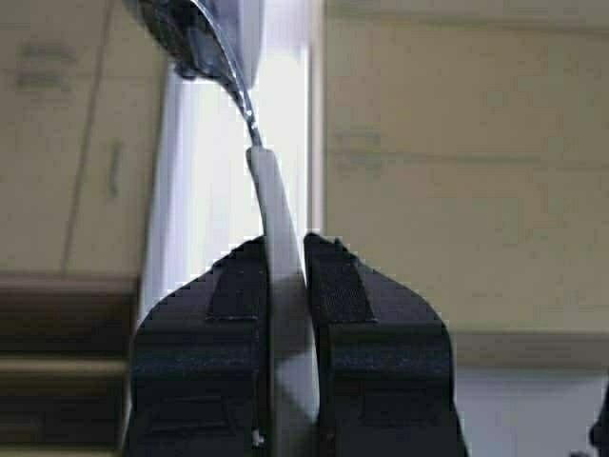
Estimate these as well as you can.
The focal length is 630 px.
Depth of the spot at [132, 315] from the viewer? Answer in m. About 1.22 m.
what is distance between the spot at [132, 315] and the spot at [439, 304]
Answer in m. About 0.62 m.
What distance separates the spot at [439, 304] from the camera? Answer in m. About 1.33 m.
